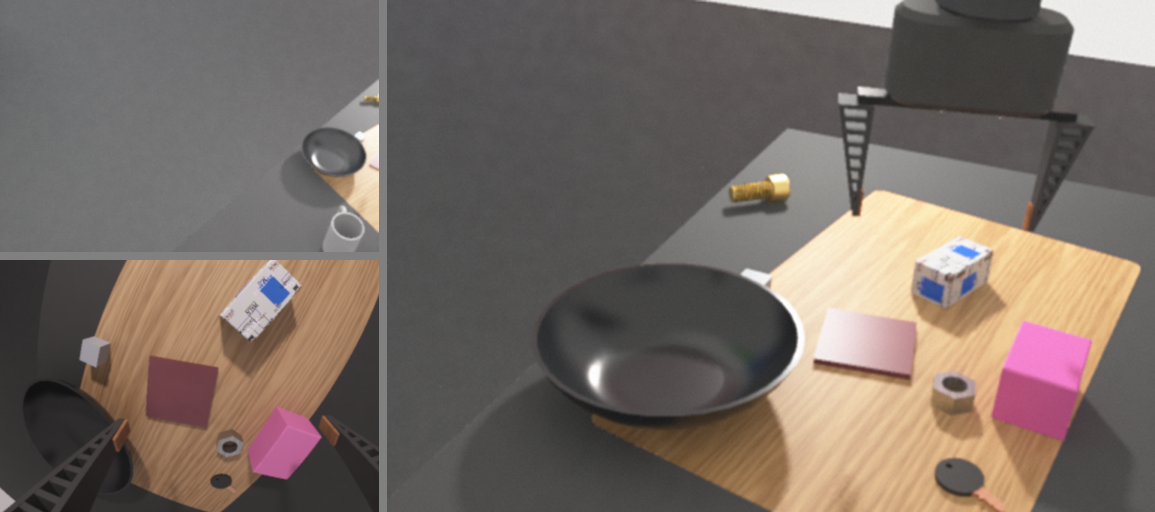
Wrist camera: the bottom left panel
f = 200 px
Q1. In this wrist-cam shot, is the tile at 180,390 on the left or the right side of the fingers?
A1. Confirmed: left.

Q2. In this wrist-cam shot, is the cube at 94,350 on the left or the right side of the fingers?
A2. Confirmed: left.

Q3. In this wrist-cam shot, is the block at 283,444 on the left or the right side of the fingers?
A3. Confirmed: right.

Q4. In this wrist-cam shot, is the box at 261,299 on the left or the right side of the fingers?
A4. Confirmed: right.

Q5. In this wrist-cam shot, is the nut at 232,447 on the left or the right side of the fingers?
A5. Confirmed: right.

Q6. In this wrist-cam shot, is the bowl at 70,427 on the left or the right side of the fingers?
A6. Confirmed: left.

